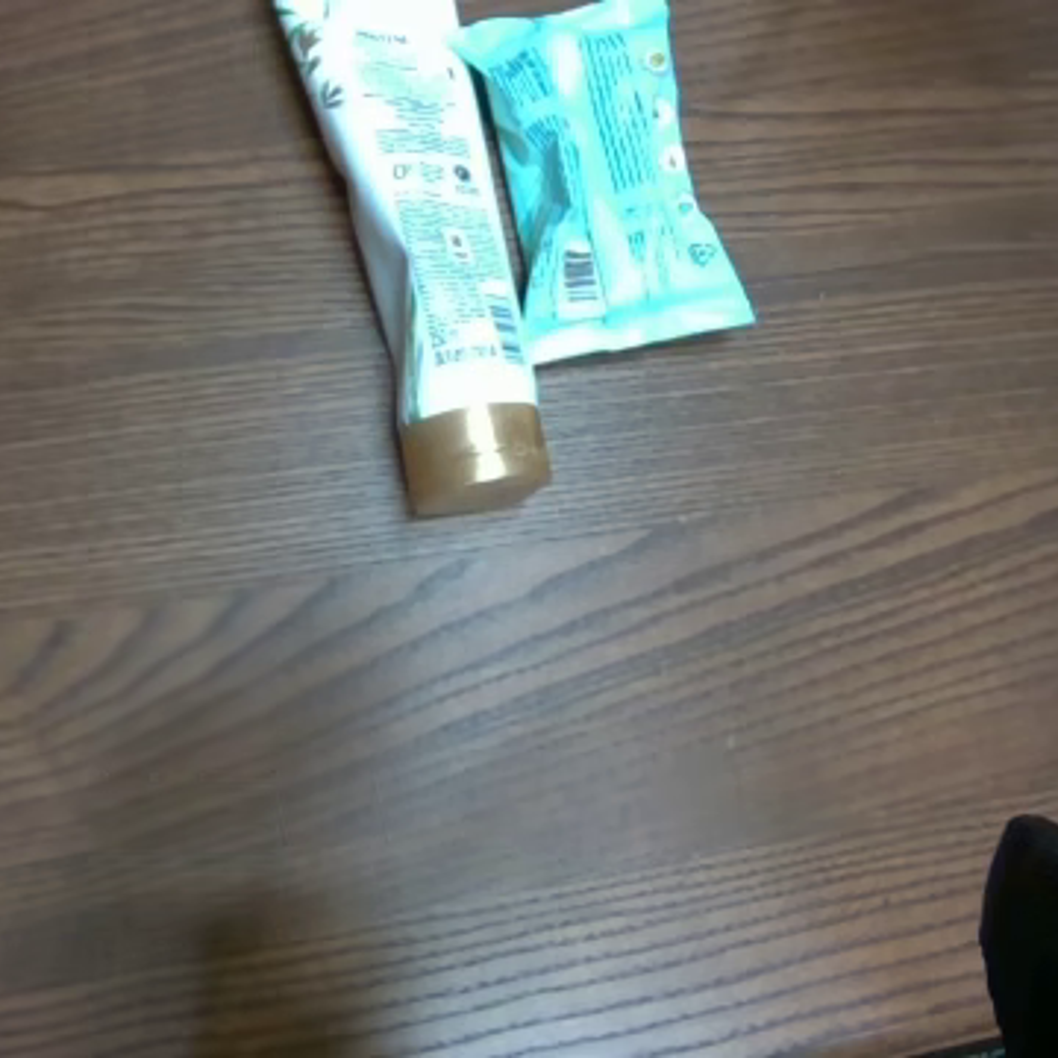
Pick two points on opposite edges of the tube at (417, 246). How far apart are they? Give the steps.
Actual span ~ 4.9 cm
Opposite edges: (365, 261), (501, 224)
Span in the image = sqrt((501 - 365)**2 + (261 - 224)**2) = 141 px
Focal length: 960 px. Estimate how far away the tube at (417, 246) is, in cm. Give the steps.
Distance = focal length * actual span / span in the image = 960 * 4.9 / 141 = 33.4 cm
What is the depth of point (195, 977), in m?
0.323
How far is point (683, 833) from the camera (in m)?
0.346
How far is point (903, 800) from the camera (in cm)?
35.6
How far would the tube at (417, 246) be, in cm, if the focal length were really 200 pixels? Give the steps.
Distance = focal length * actual span / span in the image = 200 * 4.9 / 141 = 7.0 cm
